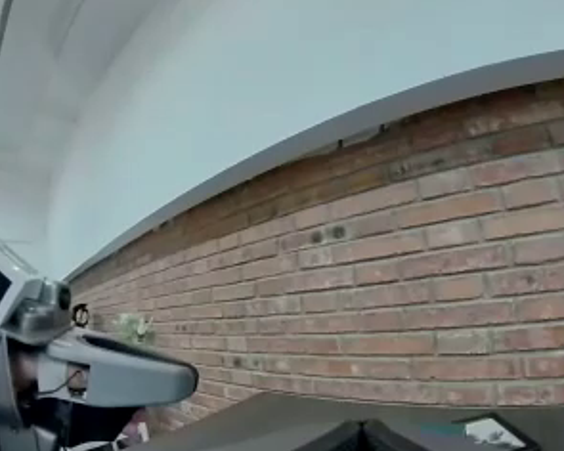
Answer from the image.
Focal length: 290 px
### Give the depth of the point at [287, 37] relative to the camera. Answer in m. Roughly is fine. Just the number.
0.77

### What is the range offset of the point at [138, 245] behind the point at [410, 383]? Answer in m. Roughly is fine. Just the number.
1.07

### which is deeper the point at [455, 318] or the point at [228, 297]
point at [228, 297]

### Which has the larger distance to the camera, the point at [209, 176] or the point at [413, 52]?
point at [209, 176]

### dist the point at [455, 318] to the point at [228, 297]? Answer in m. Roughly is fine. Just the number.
0.74

